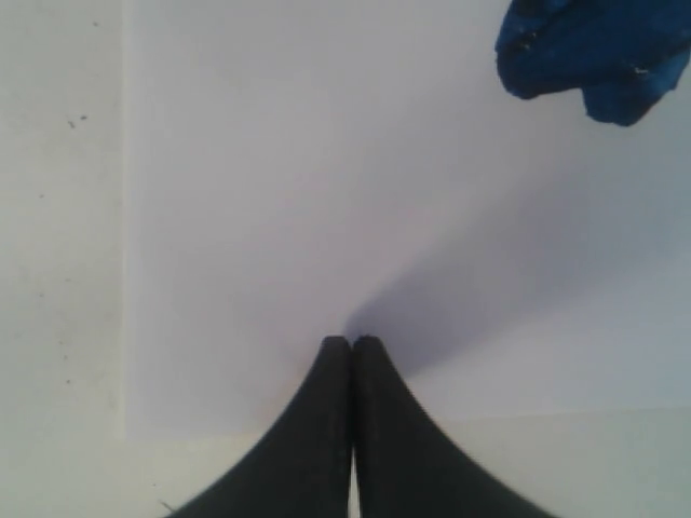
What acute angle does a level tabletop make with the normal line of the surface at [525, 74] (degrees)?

89 degrees

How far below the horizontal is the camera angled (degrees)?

70 degrees

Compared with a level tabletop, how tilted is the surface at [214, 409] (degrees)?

1 degree

